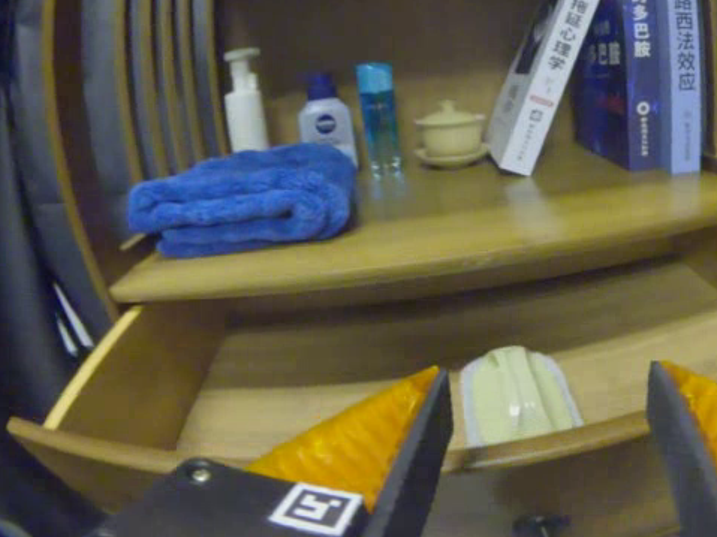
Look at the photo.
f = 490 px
| pixel of the small white-and-blue bottle | 325,115 |
| white pump bottle (x, y) | 244,100 |
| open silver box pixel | not in view |
| little lidded cream pot pixel | 449,132 |
| the folded blue towel at 244,201 depth estimate | 362 millimetres |
